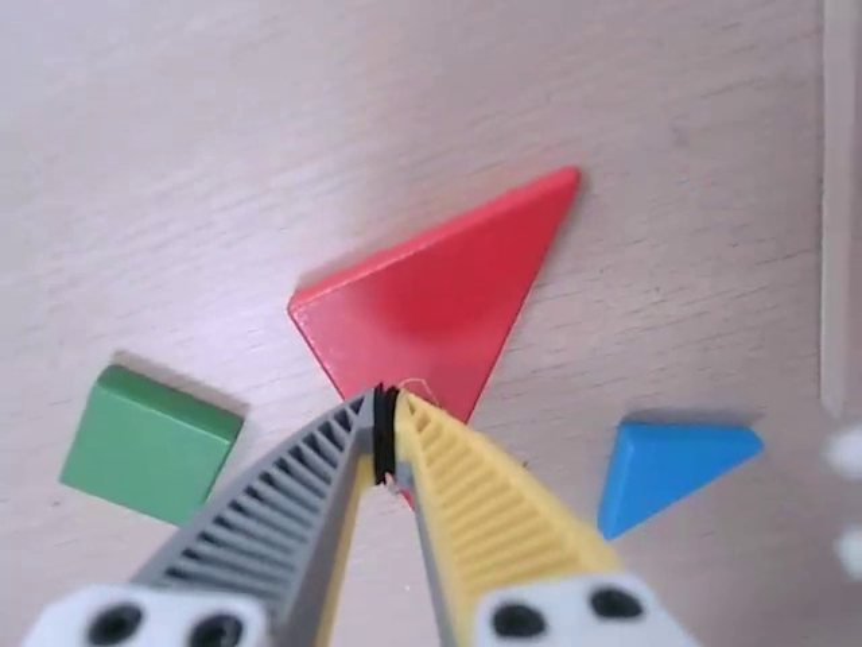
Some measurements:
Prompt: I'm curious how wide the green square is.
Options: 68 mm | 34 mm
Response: 34 mm

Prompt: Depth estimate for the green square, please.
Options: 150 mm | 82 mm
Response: 150 mm

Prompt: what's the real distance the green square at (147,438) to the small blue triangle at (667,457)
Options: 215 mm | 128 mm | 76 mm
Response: 128 mm

